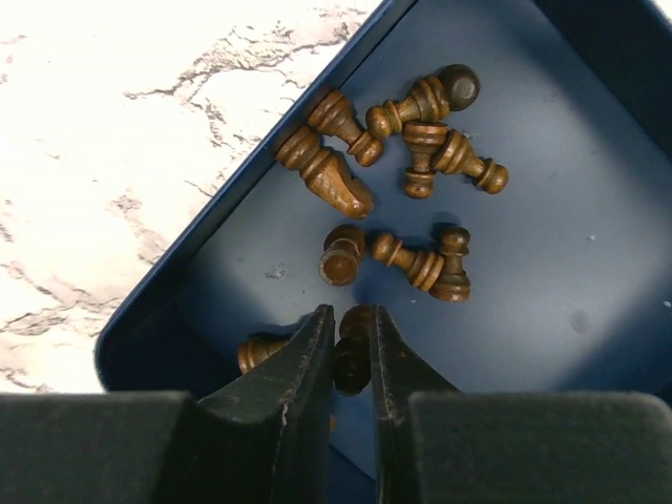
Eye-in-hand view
Question: I'd like to know which is nearer the camera: the surface at <362, 373> or the surface at <280, 216>.
1. the surface at <362, 373> 2. the surface at <280, 216>
Answer: 1

Question: Tell me the distance between the blue box at <597, 242> and the surface at <362, 207>.
1. 9 cm 2. 4 cm
Answer: 1

Question: In this picture, how far from the camera is the blue box at <597, 242>?
1. 4 cm 2. 17 cm 3. 2 cm 4. 8 cm
Answer: 2

Question: What is the Euclidean distance between the surface at <657, 127> and the surface at <280, 216>?
1. 14 cm 2. 25 cm
Answer: 1

